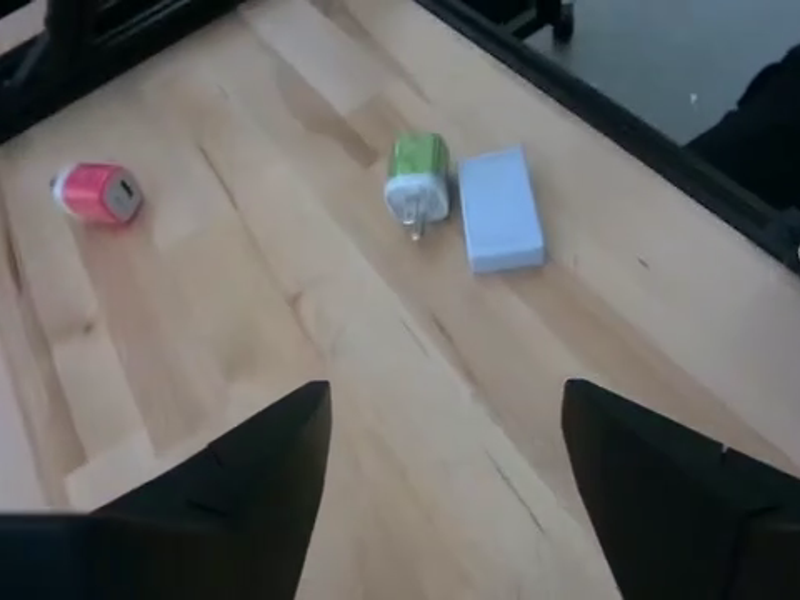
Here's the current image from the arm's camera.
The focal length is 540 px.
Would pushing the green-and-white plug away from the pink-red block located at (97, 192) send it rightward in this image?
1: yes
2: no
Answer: 1
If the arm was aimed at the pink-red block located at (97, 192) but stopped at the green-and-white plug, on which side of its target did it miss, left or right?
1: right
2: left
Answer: 1
